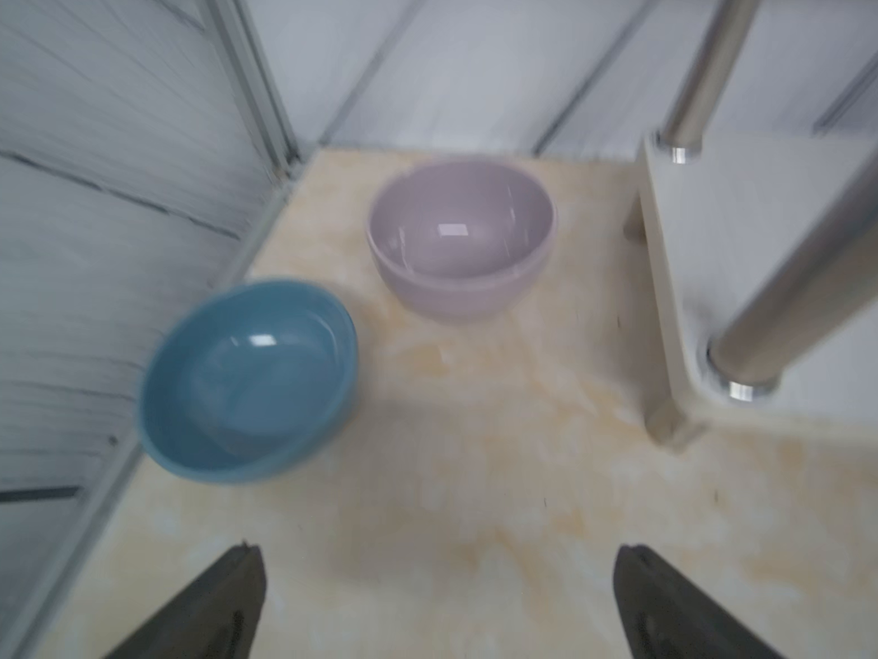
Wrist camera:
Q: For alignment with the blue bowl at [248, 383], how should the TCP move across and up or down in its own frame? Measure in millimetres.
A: Left 110 millimeters; down 37 millimeters
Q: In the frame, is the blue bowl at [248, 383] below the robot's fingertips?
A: No
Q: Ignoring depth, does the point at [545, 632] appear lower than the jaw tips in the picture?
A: Yes
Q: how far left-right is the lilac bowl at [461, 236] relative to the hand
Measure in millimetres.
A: Right 24 millimeters
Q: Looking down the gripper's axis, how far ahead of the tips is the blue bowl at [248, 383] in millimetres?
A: Approx. 133 millimeters
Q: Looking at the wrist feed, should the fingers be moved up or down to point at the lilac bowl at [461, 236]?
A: Up
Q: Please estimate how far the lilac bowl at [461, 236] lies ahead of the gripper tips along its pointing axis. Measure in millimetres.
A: Approx. 206 millimeters
